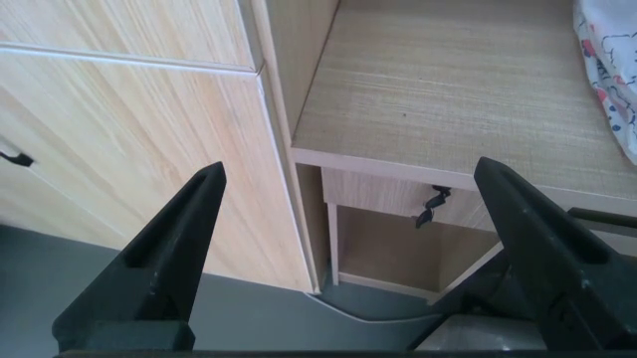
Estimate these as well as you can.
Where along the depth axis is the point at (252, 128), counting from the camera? Approx. 13.1 in.
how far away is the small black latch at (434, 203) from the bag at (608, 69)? Approx. 9.6 in.
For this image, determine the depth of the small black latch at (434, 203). Approx. 14.8 in.
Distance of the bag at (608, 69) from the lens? Approx. 14.1 in.
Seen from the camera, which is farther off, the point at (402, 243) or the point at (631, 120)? The point at (402, 243).
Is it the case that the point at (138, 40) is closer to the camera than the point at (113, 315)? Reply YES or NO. NO.
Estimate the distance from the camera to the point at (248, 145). Approx. 14.2 in.
